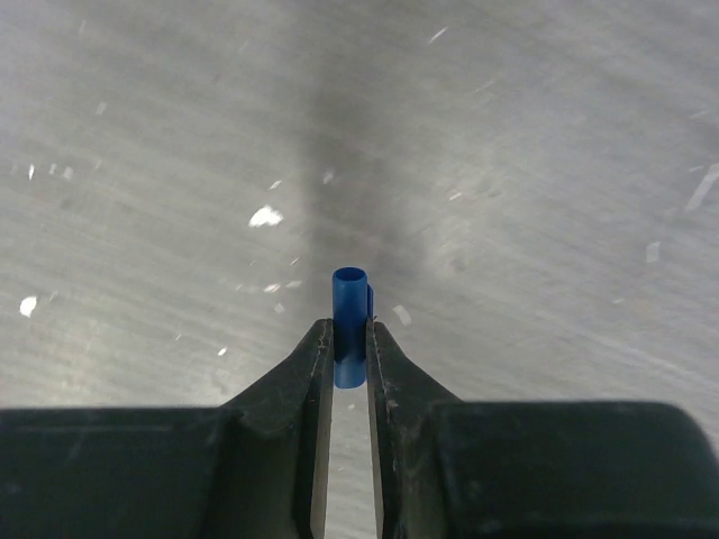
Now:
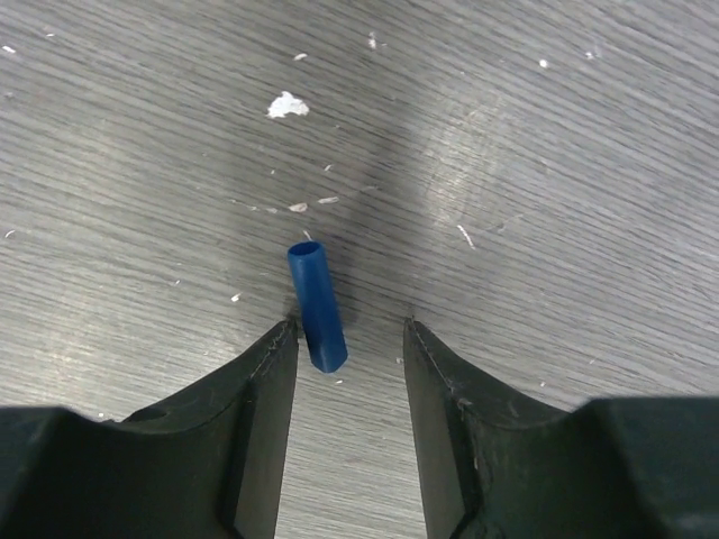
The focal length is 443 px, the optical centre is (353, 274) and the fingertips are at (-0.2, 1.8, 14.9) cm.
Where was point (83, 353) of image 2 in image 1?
[101, 386]
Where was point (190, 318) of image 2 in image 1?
[186, 364]
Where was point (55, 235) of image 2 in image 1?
[87, 299]
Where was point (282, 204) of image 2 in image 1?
[261, 285]
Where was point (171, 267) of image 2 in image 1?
[174, 326]
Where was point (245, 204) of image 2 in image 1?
[231, 285]
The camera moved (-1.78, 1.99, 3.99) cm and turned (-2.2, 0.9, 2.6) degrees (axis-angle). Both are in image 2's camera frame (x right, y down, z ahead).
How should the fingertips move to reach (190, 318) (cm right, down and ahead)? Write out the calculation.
Same point in image 1: (186, 364)
Lens distortion: small
Corrected for the turn = (186, 364) rotated by (2.2, -0.9, -2.6) degrees = (183, 355)
Parallax in y = 355 − 318 = 37 px
Pixels from centre = 355 − 274 = 81 px
Depth = (focal length × move down − pixels from centre × move ahead) ÷ parallax = (443 × 1.99 − 81 × 3.99) ÷ 37 = (881.57 − 323.19) ÷ 37 = 558.38 ÷ 37 = 15.1 cm
Right of the camera = (x − centre x) × depth ÷ focal length = (190 − 353) × 15.1 ÷ 443 = -5.6 cm
Down from the camera = (y − centre y) × depth ÷ focal length = (318 − 274) × 15.1 ÷ 443 = 1.5 cm
Offset = (right, down, depth) − fingertips = (-5.6, 1.5, 15.1) − (-0.2, 1.8, 14.9) = (-5.4, -0.3, 0.2) cm
If I closed now, would that point be between the fingertips? no
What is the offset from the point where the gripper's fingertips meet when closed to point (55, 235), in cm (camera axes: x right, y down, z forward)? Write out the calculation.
Same point in image 1: (87, 299)
Lens distortion: small
Corrected for the turn = (87, 299) rotated by (2.2, -0.9, -2.6) degrees = (79, 294)
Parallax in y = 294 − 235 = 59 px
Pixels from centre = 294 − 274 = 20 px
Depth = (focal length × move down − pixels from centre × move ahead) ÷ parallax = (443 × 1.99 − 20 × 3.99) ÷ 59 = (881.57 − 79.8) ÷ 59 = 801.77 ÷ 59 = 13.6 cm
Right of the camera ≈ -9.3 cm
Down from the camera ≈ -1.2 cm
Offset = (right, down, depth) − fingertips = (-9.3, -1.2, 13.6) − (-0.2, 1.8, 14.9) = (-9.1, -3.0, -1.3) cm
If I closed now, would that point be between the fingertips? no
